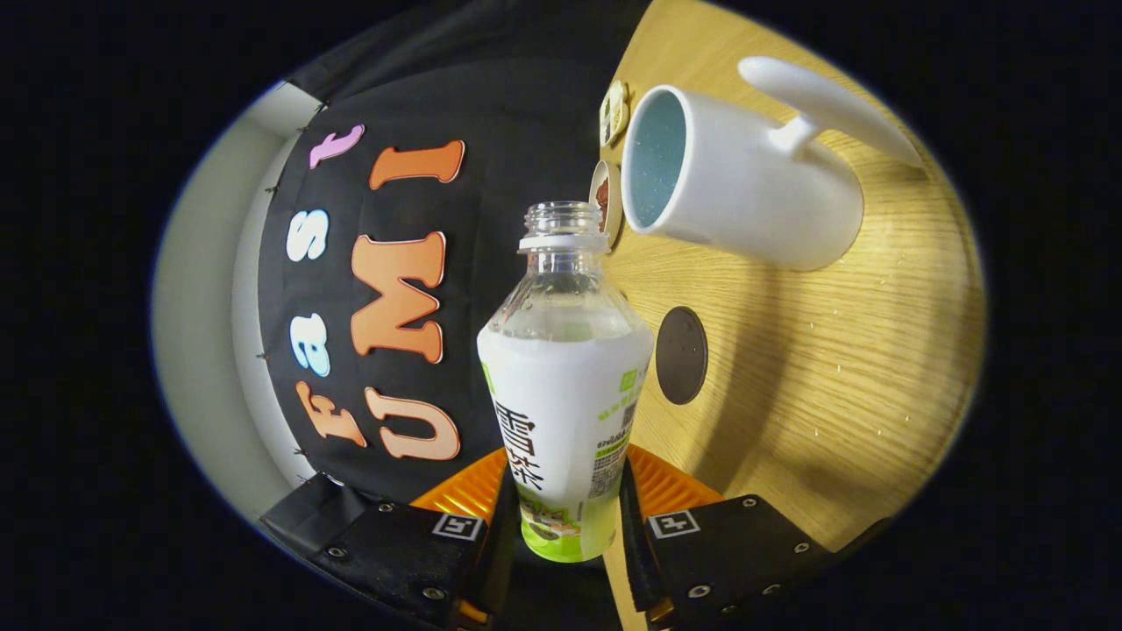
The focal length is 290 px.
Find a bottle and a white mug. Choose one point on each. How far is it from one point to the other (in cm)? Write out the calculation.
Bottle: pixel (566, 340), depth ≈ 7.7 cm
White mug: pixel (738, 187), depth ≈ 6.8 cm
Offset across the image ≈ 7.7 cm
Depth offset = 7.7 - 6.8 = 0.9 cm
Total distance = √(offset across the image² + depth offset²) = √(7.7² + 0.9²) = 7.8 cm
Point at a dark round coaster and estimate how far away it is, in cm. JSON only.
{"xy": [684, 347], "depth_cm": 26.9}
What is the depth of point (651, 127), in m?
0.093
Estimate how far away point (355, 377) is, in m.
0.685
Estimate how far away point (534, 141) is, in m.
0.593
